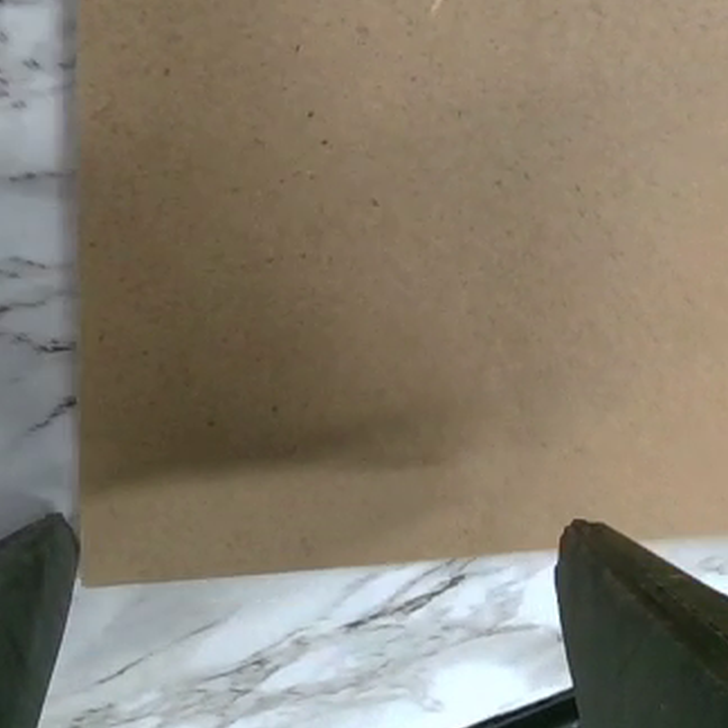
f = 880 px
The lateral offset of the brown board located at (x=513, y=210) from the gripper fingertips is 3.1 cm right.
